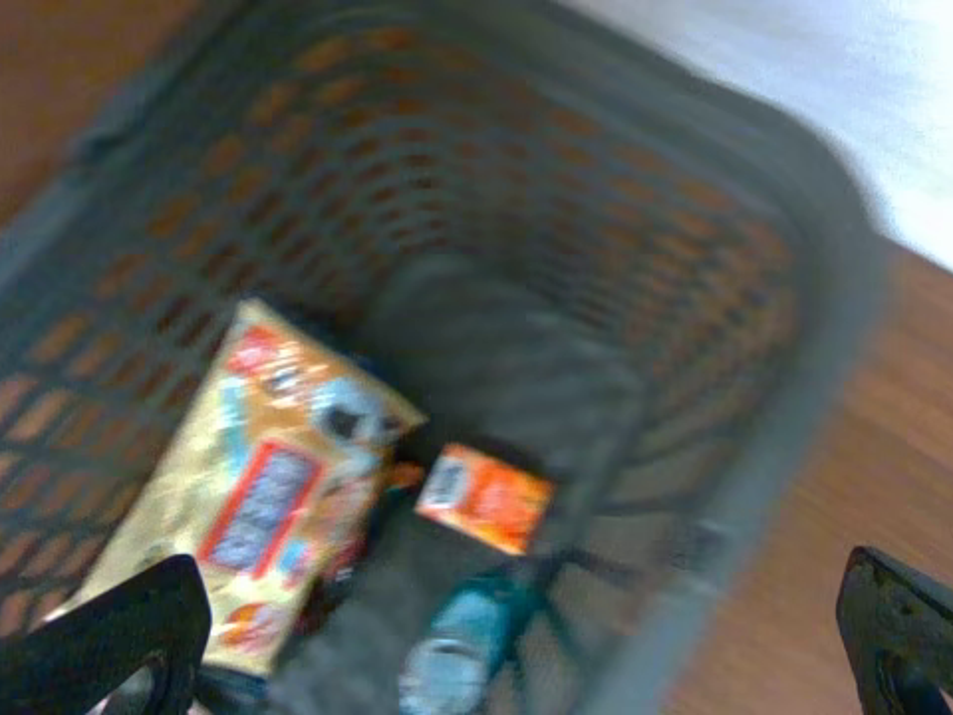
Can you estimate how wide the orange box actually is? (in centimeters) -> 4.9 cm.
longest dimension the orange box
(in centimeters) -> 7.8 cm.
